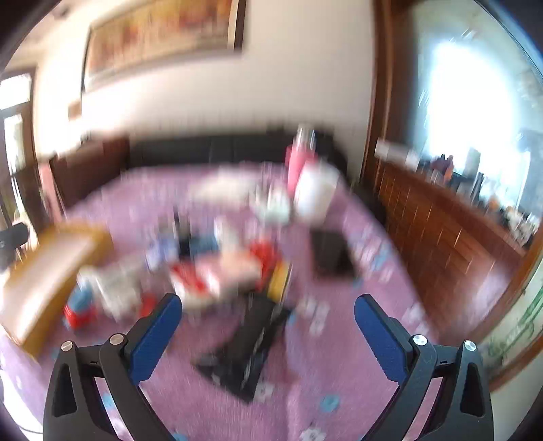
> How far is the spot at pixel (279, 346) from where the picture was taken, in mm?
223 mm
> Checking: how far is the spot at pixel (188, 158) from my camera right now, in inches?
60.0 in
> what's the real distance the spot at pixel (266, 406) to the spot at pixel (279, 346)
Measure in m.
0.078 m
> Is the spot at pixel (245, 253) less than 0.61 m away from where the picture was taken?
yes
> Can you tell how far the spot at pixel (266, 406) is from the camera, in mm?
158 mm
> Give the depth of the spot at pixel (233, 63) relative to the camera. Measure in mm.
1316 mm
